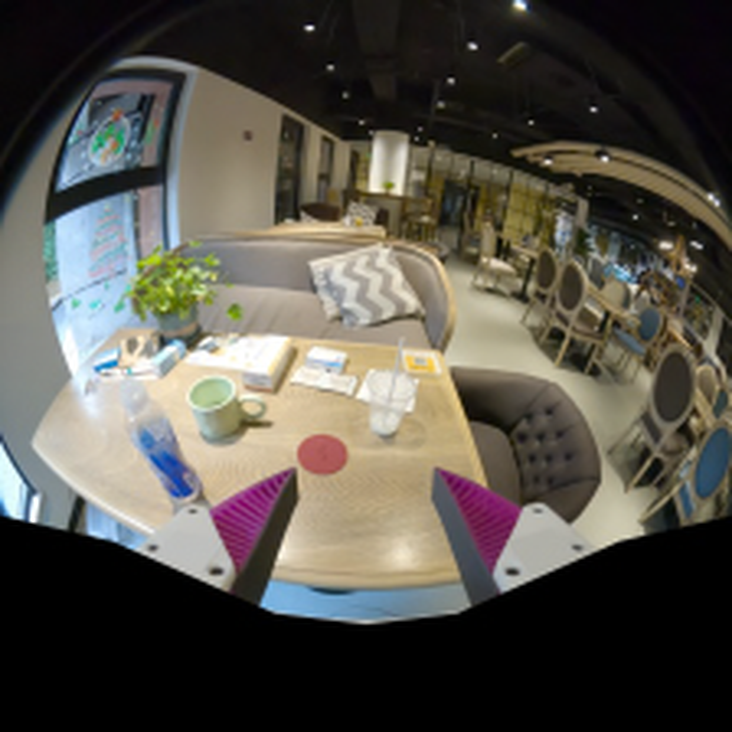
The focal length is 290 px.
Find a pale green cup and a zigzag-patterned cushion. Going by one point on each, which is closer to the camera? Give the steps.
Pale green cup: pixel (217, 393), depth ≈ 52.8 cm
Zigzag-patterned cushion: pixel (370, 289), depth ≈ 138.8 cm
Depths: 52.8 < 138.8
Closer to the camera: pale green cup
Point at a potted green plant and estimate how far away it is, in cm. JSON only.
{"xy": [168, 285], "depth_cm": 59.0}
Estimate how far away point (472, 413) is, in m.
0.963
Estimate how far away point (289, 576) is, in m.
0.301
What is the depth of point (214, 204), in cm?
193.9
